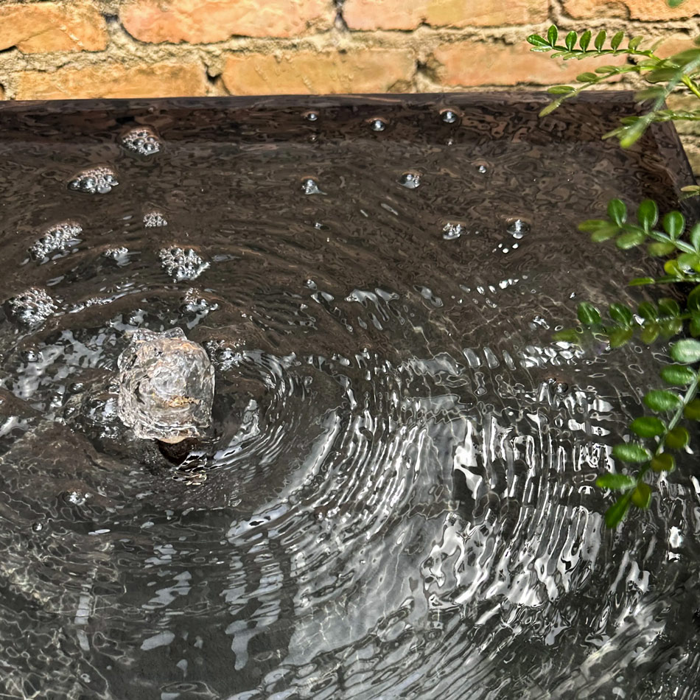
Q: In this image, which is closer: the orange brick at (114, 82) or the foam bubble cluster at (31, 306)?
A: foam bubble cluster
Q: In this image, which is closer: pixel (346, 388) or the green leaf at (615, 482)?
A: green leaf at (615, 482)
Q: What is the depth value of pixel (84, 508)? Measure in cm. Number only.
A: 87
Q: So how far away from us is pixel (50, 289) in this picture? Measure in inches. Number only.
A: 39
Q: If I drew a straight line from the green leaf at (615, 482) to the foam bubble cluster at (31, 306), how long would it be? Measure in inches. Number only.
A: 18
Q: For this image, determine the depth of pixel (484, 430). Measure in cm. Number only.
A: 91
